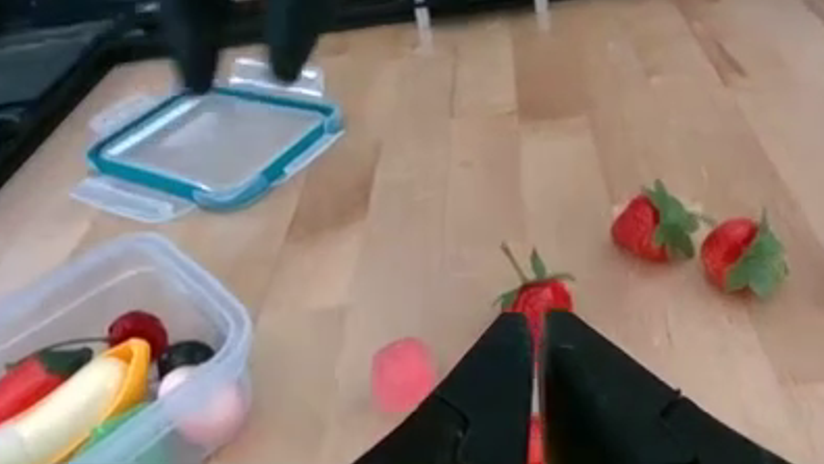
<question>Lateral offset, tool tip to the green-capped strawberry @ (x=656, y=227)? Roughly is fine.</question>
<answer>Lining my fingers up with the green-capped strawberry @ (x=656, y=227) takes a sideways move of 74 mm right.</answer>
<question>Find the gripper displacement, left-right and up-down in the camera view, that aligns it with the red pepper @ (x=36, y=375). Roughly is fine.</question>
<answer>To point right at the red pepper @ (x=36, y=375), I need to shift 201 mm left and 104 mm down.</answer>
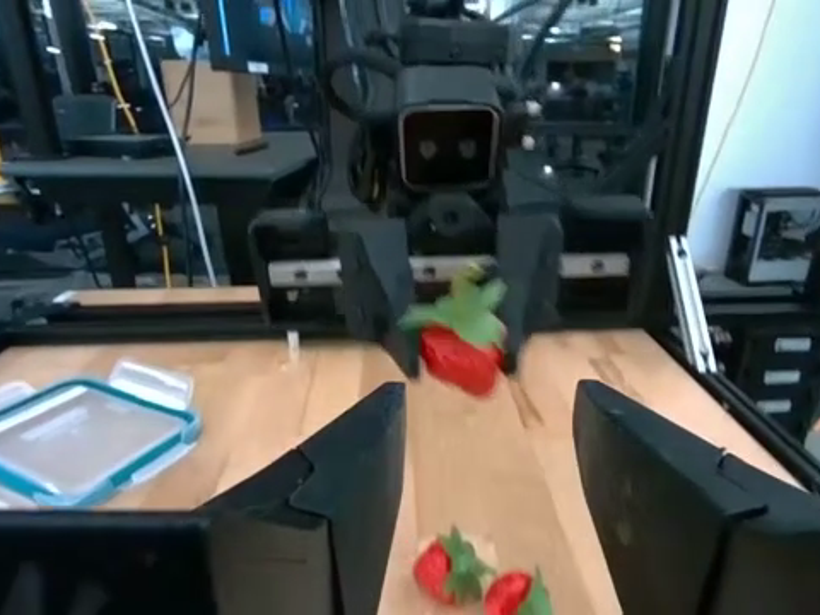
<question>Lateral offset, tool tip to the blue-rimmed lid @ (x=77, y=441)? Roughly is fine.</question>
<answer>Lining my fingers up with the blue-rimmed lid @ (x=77, y=441) takes a sideways move of 294 mm left.</answer>
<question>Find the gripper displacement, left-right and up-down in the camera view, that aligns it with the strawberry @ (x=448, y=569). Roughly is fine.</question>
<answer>To point right at the strawberry @ (x=448, y=569), I need to shift 7 mm left and 175 mm down.</answer>
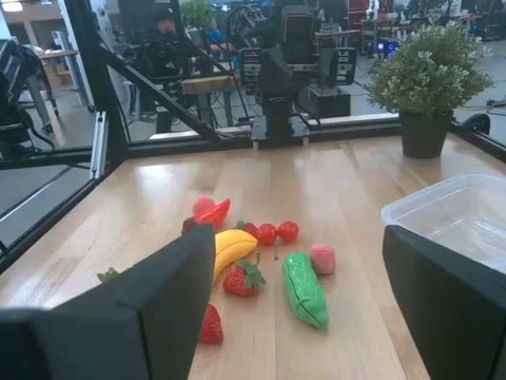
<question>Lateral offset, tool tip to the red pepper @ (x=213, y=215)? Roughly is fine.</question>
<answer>Lining my fingers up with the red pepper @ (x=213, y=215) takes a sideways move of 85 mm left.</answer>
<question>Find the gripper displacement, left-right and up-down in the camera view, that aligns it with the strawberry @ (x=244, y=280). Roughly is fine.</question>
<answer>To point right at the strawberry @ (x=244, y=280), I need to shift 35 mm left and 142 mm down.</answer>
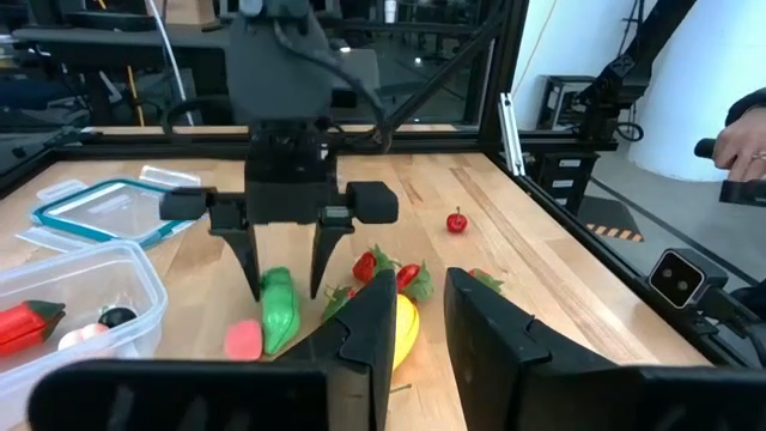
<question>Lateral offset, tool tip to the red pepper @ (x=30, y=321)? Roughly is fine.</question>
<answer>Lining my fingers up with the red pepper @ (x=30, y=321) takes a sideways move of 275 mm left.</answer>
